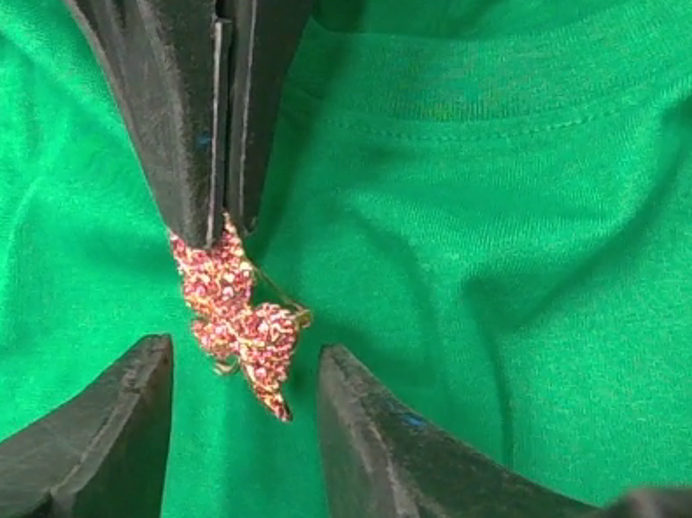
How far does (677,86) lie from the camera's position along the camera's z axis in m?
0.15

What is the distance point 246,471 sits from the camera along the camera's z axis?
167 mm

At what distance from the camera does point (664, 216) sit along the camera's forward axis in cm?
14.9

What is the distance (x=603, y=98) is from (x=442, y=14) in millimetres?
40

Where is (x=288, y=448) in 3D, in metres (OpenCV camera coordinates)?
(-0.013, 0.041, 0.165)

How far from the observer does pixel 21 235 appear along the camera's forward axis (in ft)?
0.63

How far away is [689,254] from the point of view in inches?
5.79

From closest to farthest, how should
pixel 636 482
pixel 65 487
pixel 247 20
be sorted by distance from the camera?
pixel 65 487
pixel 247 20
pixel 636 482

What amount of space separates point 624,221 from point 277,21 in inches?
2.97

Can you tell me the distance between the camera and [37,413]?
186 millimetres

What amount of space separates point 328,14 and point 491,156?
0.174ft

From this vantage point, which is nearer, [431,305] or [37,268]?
[431,305]

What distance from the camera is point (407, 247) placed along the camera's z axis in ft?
0.53

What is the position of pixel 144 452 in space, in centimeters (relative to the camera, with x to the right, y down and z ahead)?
(-3.0, 2.9, 11.0)

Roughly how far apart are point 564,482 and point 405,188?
6.6 centimetres

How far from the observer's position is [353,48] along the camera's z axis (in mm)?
172

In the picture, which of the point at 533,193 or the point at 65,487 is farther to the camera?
the point at 533,193

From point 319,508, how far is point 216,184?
75 mm

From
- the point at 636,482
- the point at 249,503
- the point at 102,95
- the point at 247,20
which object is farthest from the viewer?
the point at 102,95

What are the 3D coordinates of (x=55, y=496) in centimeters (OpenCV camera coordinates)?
(-2.8, 2.3, 7.0)

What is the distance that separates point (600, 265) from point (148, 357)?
8.7cm

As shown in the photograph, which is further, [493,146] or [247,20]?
[493,146]

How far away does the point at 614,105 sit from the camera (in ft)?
0.51
